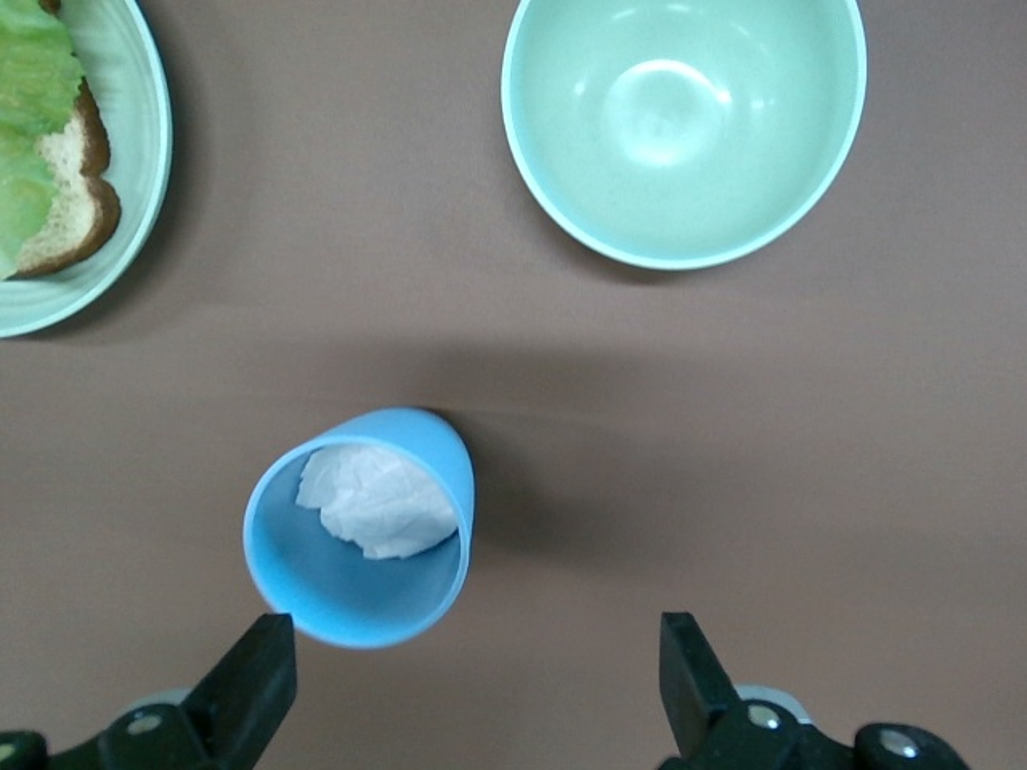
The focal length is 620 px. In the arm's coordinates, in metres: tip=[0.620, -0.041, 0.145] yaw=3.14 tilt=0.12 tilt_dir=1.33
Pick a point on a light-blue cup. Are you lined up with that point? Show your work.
Light-blue cup: pixel (347, 600)
Spot straight below the gripper: (507, 452)
Offset right in the picture ≈ -0.061 m
Offset up in the picture ≈ -0.036 m
Picture right, in the arm's axes = (cos(yaw), sin(yaw)) = (cos(3.14), sin(3.14)) = (-1.000, 0.002)
Picture up, in the arm's axes = (-sin(yaw), cos(yaw)) = (-0.002, -1.000)
Move = offset right × picture right + offset up × picture up = -0.061 × (-1.000, 0.002) + (-0.036) × (-0.002, -1.000) = (0.061, 0.036) m
Goal = tip + move = (0.620, -0.041) + (0.061, 0.036) = (0.681, -0.005) m
Length of the move = √(0.061² + 0.036²) = 0.071 m
Lined up (within 0.02 m)? 0.071 ≥ 0.02, so no
